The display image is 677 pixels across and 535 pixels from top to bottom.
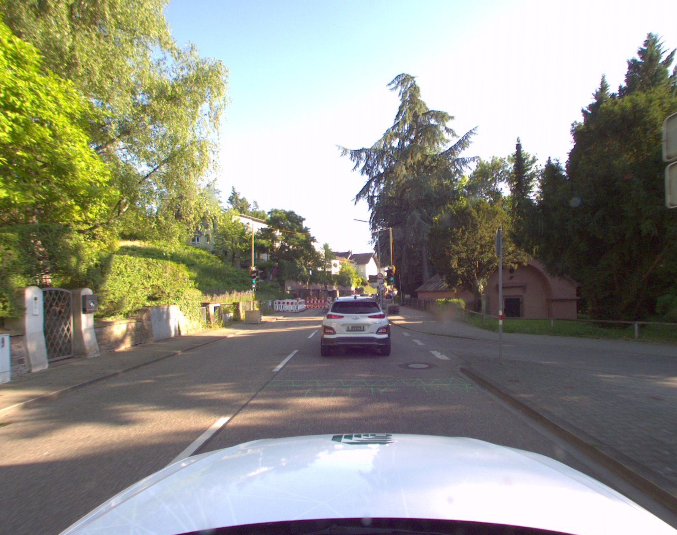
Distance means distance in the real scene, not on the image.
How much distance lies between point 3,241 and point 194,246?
51222 mm

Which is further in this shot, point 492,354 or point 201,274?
point 201,274

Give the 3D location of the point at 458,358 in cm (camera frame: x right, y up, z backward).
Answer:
(296, -219, -869)

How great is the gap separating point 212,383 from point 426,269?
35.2 m

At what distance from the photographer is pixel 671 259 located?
10.9 metres

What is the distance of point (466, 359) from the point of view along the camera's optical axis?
846 centimetres

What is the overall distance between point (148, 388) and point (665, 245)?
599 inches

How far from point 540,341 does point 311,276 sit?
2077 inches

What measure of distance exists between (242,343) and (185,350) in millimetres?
1925

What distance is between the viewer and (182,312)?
16053 mm

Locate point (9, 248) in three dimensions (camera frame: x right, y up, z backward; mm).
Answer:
(-6884, 369, -8177)

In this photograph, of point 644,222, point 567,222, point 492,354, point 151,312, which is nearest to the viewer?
point 492,354

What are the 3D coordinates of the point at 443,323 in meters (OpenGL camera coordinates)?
(5.31, -2.79, -18.04)

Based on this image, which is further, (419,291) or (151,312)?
(419,291)

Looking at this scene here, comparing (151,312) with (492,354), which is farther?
(151,312)

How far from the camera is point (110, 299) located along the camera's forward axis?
37.1 feet

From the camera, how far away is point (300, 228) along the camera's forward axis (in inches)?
2360

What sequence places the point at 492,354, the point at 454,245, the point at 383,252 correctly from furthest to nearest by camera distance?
the point at 383,252 → the point at 454,245 → the point at 492,354

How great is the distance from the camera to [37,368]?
27.7ft

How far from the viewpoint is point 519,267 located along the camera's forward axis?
25.4m

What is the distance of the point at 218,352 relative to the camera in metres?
11.2

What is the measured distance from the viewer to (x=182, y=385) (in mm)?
6845

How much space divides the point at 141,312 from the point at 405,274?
30.1m
